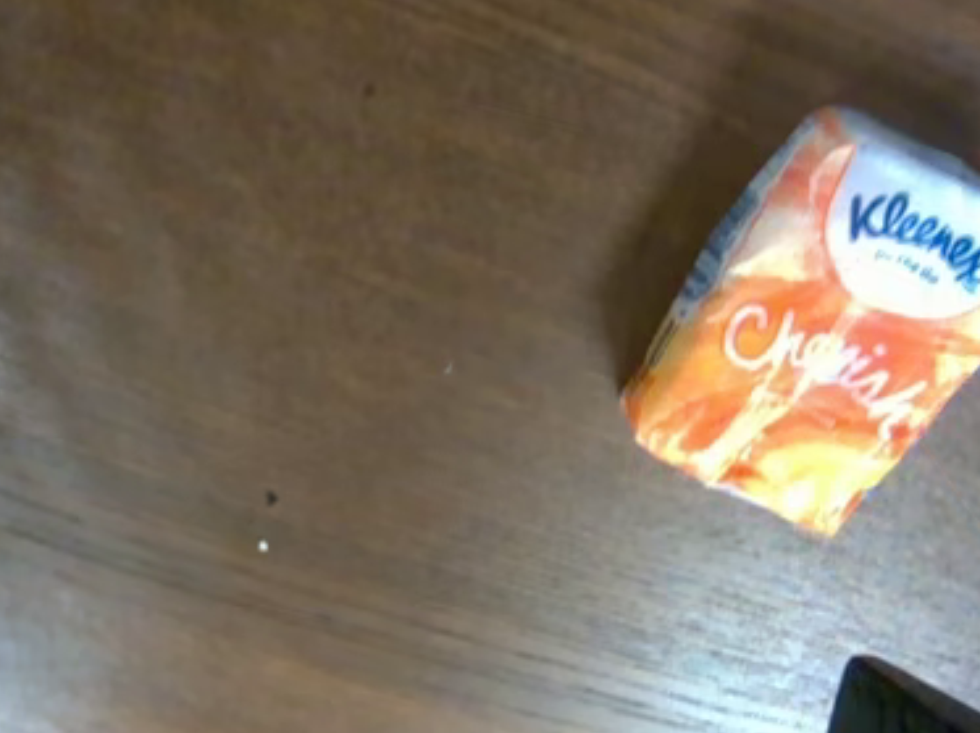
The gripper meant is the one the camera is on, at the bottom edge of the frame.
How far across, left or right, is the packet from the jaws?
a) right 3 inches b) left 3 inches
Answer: a)
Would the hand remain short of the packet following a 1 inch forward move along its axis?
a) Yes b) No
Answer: a)
